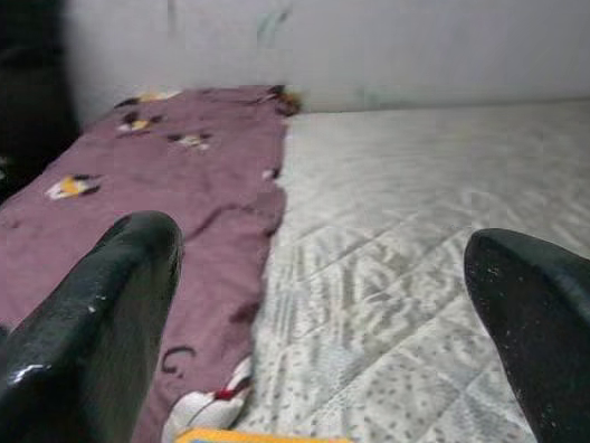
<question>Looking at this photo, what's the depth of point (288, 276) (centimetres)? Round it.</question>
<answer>72</answer>
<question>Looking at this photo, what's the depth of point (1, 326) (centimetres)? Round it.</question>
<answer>63</answer>
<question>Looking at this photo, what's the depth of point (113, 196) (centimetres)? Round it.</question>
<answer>97</answer>
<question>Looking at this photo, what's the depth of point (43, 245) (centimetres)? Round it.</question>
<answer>82</answer>
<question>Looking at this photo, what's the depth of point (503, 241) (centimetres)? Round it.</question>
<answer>9</answer>
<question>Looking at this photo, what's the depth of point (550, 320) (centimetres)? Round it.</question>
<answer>7</answer>
